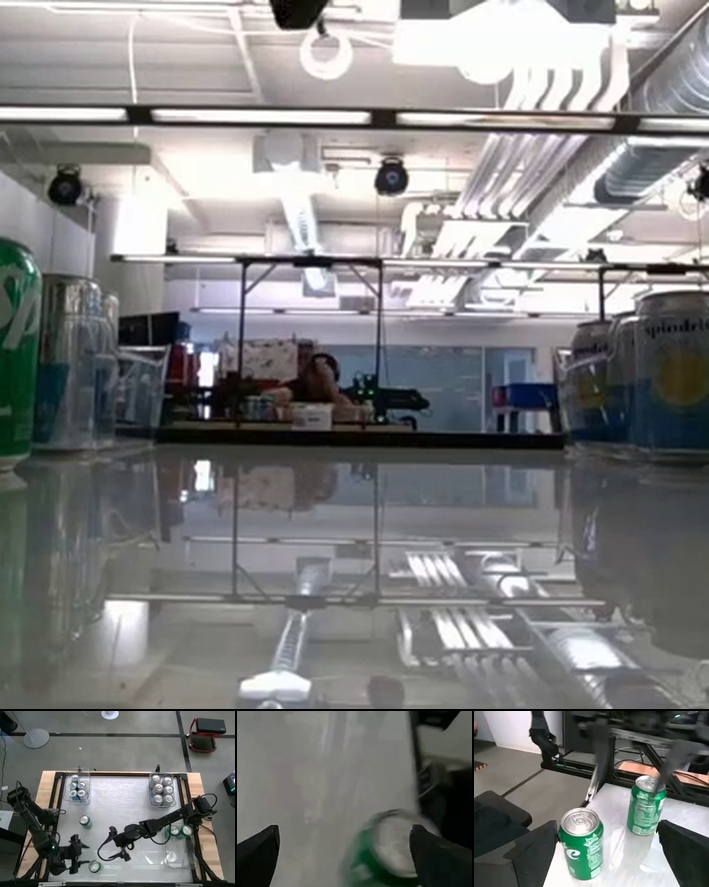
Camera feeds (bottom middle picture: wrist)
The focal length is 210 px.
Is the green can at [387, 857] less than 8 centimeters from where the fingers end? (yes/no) yes
